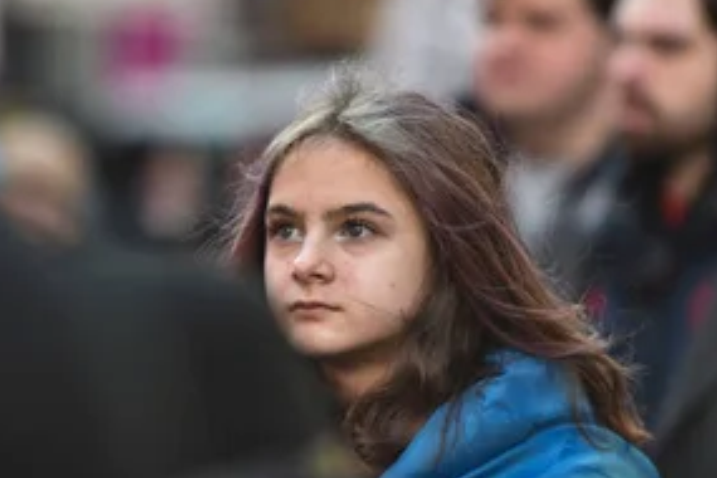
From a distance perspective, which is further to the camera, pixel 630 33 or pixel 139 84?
pixel 139 84

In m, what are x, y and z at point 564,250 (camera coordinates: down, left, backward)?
(0.02, -0.39, -12.98)

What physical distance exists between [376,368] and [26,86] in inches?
1869

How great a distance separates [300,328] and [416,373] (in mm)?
246

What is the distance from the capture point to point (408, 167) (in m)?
8.05

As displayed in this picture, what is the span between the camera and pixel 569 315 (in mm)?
7982

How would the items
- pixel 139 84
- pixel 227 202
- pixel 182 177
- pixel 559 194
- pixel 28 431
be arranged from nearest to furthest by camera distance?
pixel 28 431
pixel 227 202
pixel 559 194
pixel 182 177
pixel 139 84

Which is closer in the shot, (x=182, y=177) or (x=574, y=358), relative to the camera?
(x=574, y=358)

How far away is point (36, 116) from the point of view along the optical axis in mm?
28563

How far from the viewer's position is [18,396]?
3515mm

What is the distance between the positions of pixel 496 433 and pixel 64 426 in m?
3.97

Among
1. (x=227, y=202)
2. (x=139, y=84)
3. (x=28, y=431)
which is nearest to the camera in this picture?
(x=28, y=431)

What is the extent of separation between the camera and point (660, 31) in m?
12.1

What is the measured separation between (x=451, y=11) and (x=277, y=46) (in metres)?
35.3

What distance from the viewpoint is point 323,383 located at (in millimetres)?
7922

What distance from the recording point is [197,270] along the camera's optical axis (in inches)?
161

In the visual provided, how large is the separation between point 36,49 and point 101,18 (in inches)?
24.0

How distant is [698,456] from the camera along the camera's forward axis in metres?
11.1

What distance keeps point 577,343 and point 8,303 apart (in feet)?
14.2

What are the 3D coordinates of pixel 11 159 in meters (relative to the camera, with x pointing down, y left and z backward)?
(-0.26, 1.13, -22.34)

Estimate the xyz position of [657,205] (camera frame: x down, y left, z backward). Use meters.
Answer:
(-0.06, -0.53, -12.08)

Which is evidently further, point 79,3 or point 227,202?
point 79,3

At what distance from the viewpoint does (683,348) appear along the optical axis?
1158cm
